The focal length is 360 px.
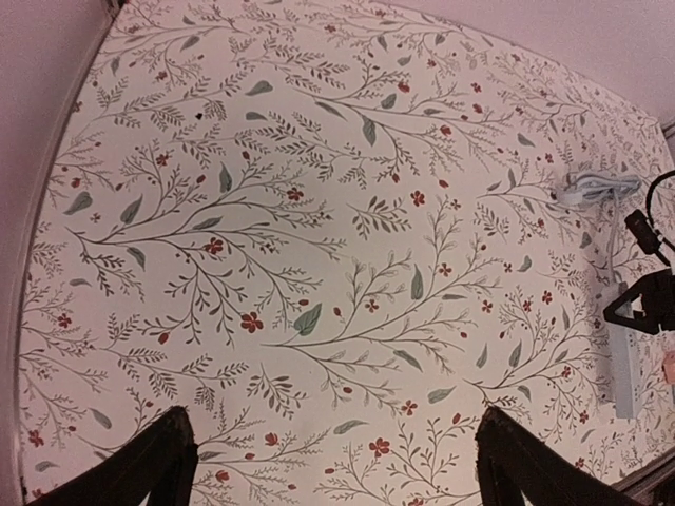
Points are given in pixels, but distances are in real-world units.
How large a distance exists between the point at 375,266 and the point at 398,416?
0.473 ft

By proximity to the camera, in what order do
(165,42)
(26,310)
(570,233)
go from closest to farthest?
1. (26,310)
2. (165,42)
3. (570,233)

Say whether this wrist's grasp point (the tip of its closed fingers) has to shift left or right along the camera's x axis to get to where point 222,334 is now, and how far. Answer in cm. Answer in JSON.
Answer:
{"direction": "left", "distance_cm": 9.6}

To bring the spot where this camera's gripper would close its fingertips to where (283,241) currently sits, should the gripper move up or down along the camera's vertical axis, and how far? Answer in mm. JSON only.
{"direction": "up", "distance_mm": 58}

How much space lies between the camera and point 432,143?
0.392 m

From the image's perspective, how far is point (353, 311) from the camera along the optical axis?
322 millimetres

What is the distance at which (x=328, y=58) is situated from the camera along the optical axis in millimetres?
396

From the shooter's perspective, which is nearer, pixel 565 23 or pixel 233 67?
pixel 233 67

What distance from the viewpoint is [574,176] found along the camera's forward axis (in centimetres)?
43.8

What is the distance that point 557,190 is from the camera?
42.1cm

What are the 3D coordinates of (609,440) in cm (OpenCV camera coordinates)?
(37.5, 26.3, 34.2)

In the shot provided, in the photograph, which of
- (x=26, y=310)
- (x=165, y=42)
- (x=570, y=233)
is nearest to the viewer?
(x=26, y=310)

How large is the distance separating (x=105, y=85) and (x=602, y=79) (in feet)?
2.756

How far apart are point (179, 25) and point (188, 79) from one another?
102mm

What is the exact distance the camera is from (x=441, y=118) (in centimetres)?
40.5

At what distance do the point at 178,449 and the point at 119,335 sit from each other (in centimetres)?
24.2

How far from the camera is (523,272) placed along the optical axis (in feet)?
1.223

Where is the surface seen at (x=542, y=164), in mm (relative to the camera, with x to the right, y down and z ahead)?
(284, -112, 426)

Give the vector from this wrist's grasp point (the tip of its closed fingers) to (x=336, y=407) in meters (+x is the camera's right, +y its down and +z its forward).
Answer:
(0.002, 0.088, 0.203)

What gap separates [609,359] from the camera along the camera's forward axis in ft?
1.219

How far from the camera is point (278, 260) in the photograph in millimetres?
320

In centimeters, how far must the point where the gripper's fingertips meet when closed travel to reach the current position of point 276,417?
21.8

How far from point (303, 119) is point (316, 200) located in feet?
0.311

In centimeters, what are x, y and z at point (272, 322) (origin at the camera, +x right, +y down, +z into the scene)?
(-5.3, 6.5, 30.5)

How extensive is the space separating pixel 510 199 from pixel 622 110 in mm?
470

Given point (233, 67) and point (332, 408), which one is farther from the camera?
point (233, 67)

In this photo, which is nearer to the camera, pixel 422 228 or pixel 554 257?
pixel 422 228
